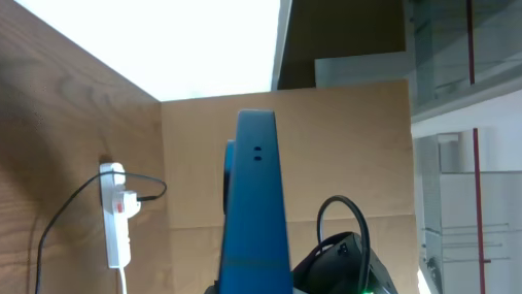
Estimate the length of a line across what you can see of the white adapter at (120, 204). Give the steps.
Real size ~ 20.3 cm
Edge pixels: (117, 163), (126, 264)
Size in pixels = sqrt((126 - 117)**2 + (264 - 163)**2) = 101 px
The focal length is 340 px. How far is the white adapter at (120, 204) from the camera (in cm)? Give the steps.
Depth = focal length * real size / size in pixels = 340 * 20.3 / 101 = 68.3 cm
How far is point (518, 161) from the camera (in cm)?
263.7
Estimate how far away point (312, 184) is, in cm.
102.0
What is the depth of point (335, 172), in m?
1.010
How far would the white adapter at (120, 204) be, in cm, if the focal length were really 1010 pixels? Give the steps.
Depth = focal length * real size / size in pixels = 1010 * 20.3 / 101 = 203.0 cm
